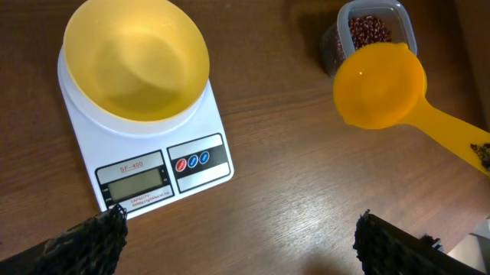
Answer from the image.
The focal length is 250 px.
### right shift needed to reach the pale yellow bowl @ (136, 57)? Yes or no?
No.

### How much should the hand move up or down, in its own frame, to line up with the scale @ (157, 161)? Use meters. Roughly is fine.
The TCP, moving up or down in the tool frame to center on the scale @ (157, 161), needs to go 0.07 m down.

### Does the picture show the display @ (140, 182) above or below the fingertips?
The display @ (140, 182) appears above the fingertips in the picture.

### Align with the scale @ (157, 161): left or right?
left

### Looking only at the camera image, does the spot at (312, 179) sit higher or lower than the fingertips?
The spot at (312, 179) is higher in the camera image.

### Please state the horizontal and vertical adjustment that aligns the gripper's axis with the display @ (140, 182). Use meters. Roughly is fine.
Aligning the claw with the display @ (140, 182) in the gripper frame takes 0.11 m to the left and 0.09 m down.

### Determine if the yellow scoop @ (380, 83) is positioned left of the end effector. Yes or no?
No.

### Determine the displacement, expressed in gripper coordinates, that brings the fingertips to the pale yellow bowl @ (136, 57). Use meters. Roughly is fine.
Move the gripper 0.11 m to the left, 0.03 m up and 0.20 m forward.

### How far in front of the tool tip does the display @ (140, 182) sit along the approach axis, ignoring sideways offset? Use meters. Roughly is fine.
0.15 m in the pointing direction.

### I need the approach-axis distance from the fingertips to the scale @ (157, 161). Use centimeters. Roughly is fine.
Roughly 17 cm.

